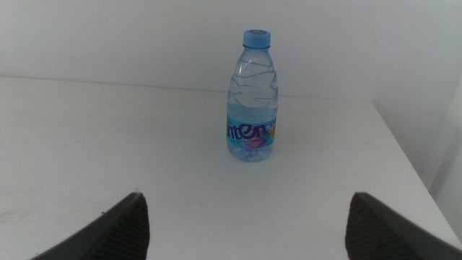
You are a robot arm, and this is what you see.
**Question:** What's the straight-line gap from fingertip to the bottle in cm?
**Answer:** 28 cm

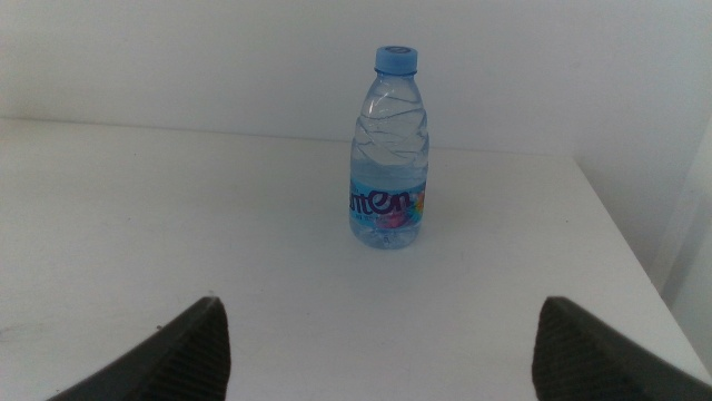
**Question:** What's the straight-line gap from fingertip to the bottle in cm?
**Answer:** 28 cm

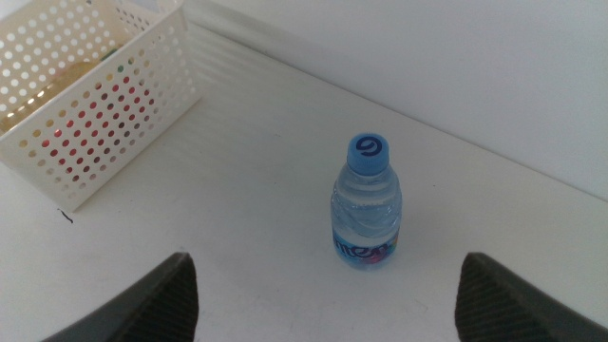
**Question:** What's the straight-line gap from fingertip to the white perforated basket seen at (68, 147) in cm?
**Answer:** 41 cm

